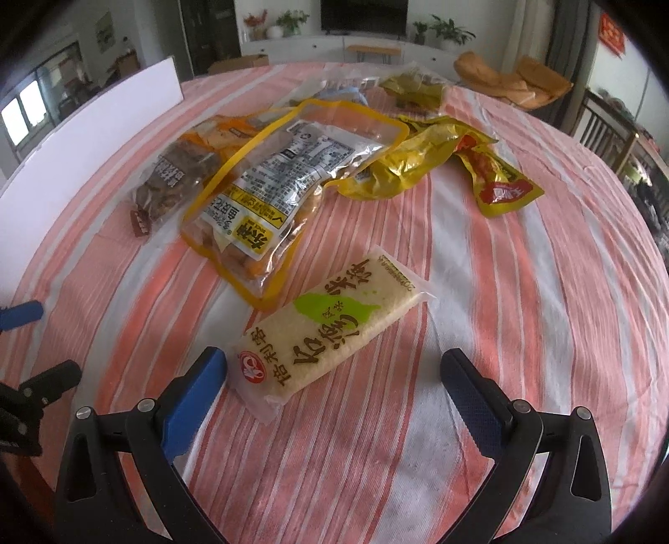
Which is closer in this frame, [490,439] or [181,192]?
[490,439]

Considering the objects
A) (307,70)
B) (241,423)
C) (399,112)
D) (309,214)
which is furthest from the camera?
(307,70)

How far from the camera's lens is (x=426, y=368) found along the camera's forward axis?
0.324 feet

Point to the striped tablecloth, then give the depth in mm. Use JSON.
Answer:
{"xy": [522, 293], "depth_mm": 113}

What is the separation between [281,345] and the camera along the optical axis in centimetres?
9.6

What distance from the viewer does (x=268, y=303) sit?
114 millimetres

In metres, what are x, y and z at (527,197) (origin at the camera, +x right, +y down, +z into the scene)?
(0.146, -0.060, 0.144)

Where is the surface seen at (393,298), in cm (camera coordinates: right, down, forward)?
(2.6, 0.9, 10.6)

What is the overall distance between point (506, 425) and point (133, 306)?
0.564 feet

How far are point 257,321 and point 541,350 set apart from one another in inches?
5.59

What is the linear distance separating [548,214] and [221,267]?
0.777 ft

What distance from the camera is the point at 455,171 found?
168mm

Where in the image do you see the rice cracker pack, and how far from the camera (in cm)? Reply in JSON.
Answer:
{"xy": [330, 327], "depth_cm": 9.9}

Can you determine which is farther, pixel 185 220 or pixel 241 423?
pixel 185 220

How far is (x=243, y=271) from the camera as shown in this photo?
0.119 m

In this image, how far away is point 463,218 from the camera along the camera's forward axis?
0.462 ft

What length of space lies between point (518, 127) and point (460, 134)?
0.660 feet

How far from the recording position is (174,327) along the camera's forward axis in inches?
4.15

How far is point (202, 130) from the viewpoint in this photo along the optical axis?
0.572ft
